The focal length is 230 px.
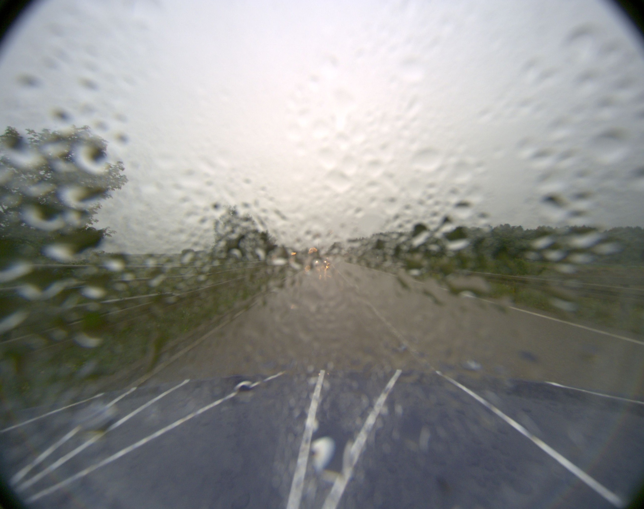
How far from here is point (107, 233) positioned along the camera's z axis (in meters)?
9.88

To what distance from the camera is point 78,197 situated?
871 cm

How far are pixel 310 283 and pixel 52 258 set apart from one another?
10411 mm

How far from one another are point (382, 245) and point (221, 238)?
3114cm

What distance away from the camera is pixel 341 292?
1023 centimetres

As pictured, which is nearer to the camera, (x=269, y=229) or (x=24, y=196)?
(x=24, y=196)

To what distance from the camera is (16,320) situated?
503 cm

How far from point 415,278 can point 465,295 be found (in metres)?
5.14

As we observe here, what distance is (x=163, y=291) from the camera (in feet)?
31.4

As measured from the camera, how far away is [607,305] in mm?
4720

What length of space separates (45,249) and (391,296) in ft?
39.7

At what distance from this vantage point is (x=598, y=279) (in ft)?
254

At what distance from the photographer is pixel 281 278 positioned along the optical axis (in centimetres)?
1471

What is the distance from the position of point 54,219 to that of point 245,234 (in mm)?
16395

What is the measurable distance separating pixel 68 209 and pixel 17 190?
6.75 feet

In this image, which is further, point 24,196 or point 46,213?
point 24,196

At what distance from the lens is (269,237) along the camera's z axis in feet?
118

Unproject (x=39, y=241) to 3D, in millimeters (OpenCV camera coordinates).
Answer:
(-9816, -529, 7836)

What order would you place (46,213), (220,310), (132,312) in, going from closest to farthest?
1. (132,312)
2. (220,310)
3. (46,213)

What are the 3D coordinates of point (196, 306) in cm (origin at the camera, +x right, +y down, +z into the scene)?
(-324, 127, 579)

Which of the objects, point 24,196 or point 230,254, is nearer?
point 24,196

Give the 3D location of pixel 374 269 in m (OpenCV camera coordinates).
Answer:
(5.51, 1.34, 24.33)

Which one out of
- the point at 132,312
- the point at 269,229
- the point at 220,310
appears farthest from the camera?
the point at 269,229
